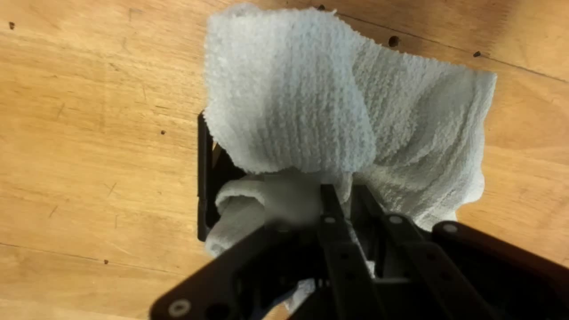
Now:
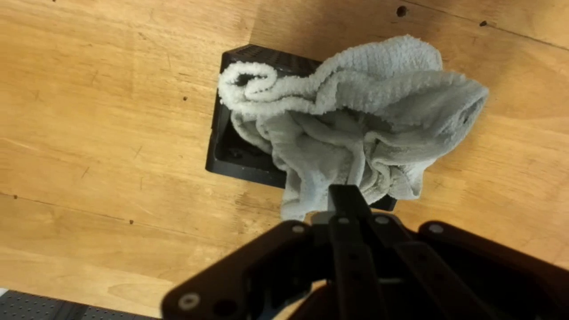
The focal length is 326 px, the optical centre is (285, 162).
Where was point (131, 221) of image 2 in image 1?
[106, 261]
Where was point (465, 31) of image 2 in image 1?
[458, 62]
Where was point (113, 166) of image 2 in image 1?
[84, 205]
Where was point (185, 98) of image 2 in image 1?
[162, 132]
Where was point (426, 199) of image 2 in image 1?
hidden
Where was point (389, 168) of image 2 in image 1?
hidden
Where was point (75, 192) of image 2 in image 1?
[42, 233]
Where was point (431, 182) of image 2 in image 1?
hidden
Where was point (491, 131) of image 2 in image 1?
[484, 161]
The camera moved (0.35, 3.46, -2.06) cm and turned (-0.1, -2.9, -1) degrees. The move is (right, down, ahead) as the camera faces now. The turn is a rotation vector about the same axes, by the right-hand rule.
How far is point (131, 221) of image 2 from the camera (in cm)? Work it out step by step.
Same point in image 1: (106, 261)
Lens distortion: small
Corrected for the turn = (106, 261) rotated by (0.1, 2.9, 1) degrees = (125, 255)
Shift in y = 255 − 221 = 34 px
Pixels from centre = 255 − 162 = 93 px
Depth = (focal length × move down − pixels from centre × move ahead) ÷ shift = (326 × 3.46 − 93 × (-2.06)) ÷ 34 = (1127.96 − (-191.58)) ÷ 34 = 1319.54 ÷ 34 = 38.8 cm
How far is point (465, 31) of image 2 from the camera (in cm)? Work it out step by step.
Same point in image 1: (458, 62)
Lens distortion: small
Corrected for the turn = (458, 62) rotated by (0.1, 2.9, 1) degrees = (482, 62)
Shift in y = 62 − 31 = 31 px
Pixels from centre = 62 − 162 = -100 px
Depth = (focal length × move down − pixels from centre × move ahead) ÷ shift = (326 × 3.46 − (-100) × (-2.06)) ÷ 31 = (1127.96 − 206) ÷ 31 = 921.96 ÷ 31 = 29.7 cm
